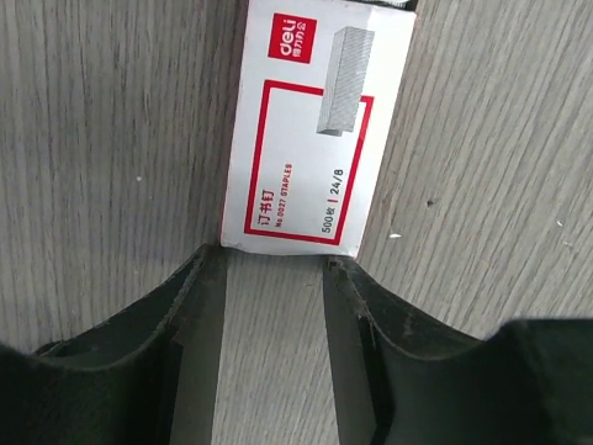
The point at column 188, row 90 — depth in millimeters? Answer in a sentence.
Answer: The point at column 188, row 90 lies at roughly 126mm from the camera.
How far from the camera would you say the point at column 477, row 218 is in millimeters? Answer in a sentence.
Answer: The point at column 477, row 218 lies at roughly 147mm from the camera.
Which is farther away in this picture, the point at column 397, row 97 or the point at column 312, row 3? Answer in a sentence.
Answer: Of the point at column 397, row 97 and the point at column 312, row 3, the one sitting further away is the point at column 397, row 97.
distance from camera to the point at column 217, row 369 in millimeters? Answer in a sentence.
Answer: The camera sees the point at column 217, row 369 at a depth of 127mm.
